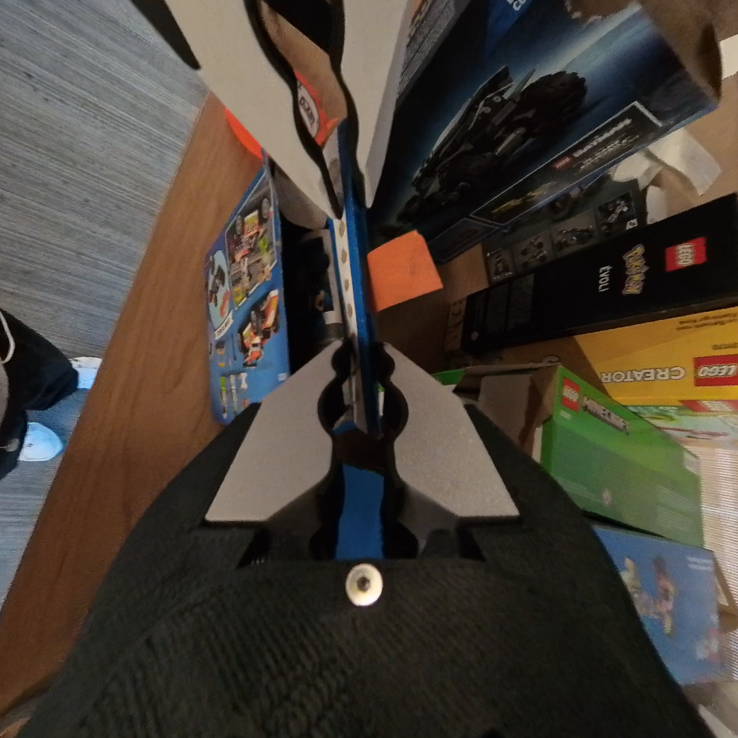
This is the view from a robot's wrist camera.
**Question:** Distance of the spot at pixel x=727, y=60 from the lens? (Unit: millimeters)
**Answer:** I'd estimate 266 mm.

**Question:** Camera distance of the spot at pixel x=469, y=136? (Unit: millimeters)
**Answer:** About 218 mm.

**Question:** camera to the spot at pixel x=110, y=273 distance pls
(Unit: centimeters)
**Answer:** Looks like 118.9 cm.

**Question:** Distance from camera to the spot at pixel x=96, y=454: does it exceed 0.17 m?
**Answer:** yep

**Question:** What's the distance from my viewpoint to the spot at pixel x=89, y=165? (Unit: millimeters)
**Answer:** Close to 1194 mm.

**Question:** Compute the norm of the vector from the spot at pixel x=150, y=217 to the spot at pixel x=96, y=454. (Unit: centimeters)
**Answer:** 143.9 cm or so.

